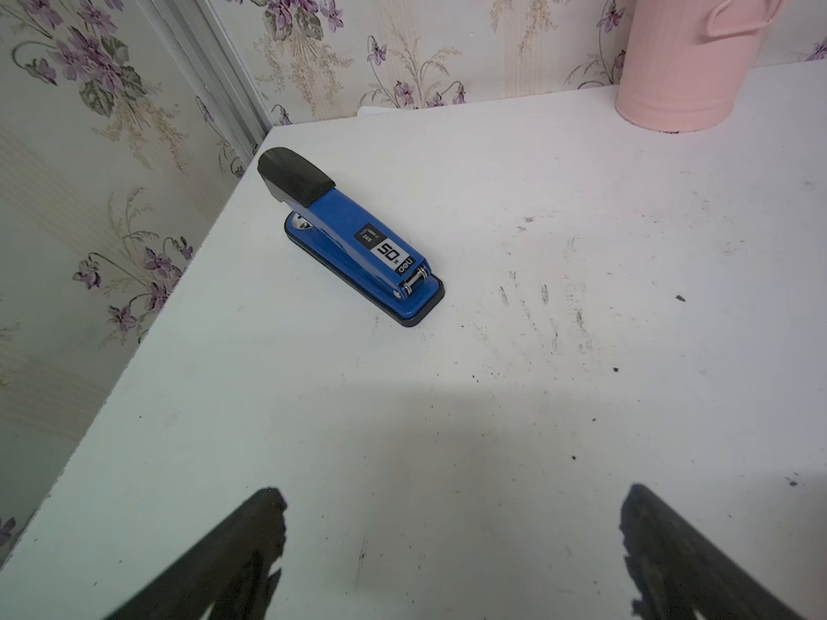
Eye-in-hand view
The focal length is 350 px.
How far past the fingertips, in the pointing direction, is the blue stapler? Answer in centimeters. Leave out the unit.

14.4

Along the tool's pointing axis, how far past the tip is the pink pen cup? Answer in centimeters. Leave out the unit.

22.3

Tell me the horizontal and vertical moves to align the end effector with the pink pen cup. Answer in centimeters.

16.4 right, 13.1 up

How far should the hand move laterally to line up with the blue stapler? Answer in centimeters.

7.0 left

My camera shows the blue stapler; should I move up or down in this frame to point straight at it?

up

